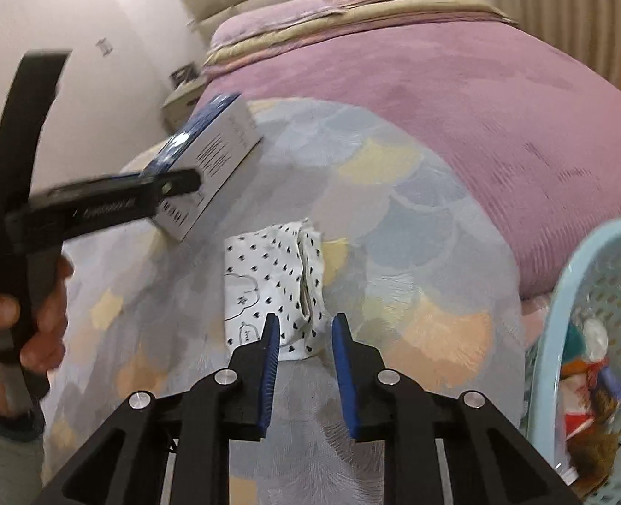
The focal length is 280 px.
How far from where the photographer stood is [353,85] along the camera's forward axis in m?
0.688

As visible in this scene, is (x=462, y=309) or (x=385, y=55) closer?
(x=462, y=309)

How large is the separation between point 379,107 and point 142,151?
1607mm

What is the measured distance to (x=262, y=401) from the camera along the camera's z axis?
0.071 m

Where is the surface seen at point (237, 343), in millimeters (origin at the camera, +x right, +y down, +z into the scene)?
(-41, 51, 150)

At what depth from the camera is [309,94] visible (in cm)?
72.4

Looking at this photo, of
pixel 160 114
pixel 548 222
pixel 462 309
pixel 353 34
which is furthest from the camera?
pixel 160 114

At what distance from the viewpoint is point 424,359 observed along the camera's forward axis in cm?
12.0

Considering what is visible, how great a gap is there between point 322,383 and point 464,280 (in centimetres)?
8.9

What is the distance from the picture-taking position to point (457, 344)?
0.118 meters

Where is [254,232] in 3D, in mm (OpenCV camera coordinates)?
(-38, -14, 192)

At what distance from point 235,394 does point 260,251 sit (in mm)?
117

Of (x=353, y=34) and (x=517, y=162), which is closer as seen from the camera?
(x=517, y=162)

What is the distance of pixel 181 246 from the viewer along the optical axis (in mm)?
214

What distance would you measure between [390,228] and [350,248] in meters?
0.026

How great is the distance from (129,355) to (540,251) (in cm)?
49.7

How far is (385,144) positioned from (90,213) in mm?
199

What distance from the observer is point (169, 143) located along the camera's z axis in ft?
0.670

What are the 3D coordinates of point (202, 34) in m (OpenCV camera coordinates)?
(-0.740, -1.512, 1.425)

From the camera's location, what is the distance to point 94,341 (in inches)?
7.68

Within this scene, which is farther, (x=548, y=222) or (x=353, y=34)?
(x=353, y=34)

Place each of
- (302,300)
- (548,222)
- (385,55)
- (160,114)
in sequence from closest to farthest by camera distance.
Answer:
(302,300) < (548,222) < (385,55) < (160,114)

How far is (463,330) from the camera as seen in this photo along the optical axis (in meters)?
0.120
